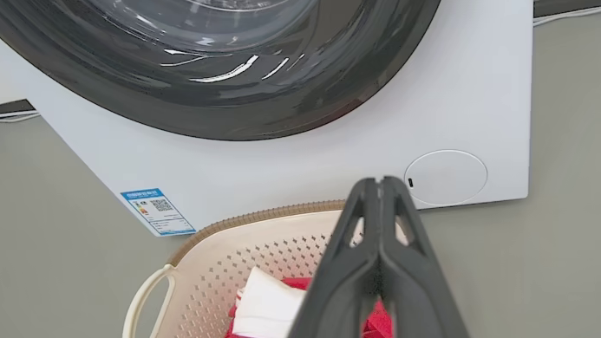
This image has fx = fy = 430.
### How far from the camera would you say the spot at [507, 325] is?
Roughly 46.9 centimetres.

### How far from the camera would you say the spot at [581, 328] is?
Roughly 43.5 centimetres.

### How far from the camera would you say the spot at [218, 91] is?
Roughly 47.8 centimetres.

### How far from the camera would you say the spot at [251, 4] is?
Roughly 42.9 centimetres.

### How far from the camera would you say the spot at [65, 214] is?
Roughly 93.3 centimetres.

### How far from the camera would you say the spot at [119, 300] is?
Roughly 72.4 centimetres.

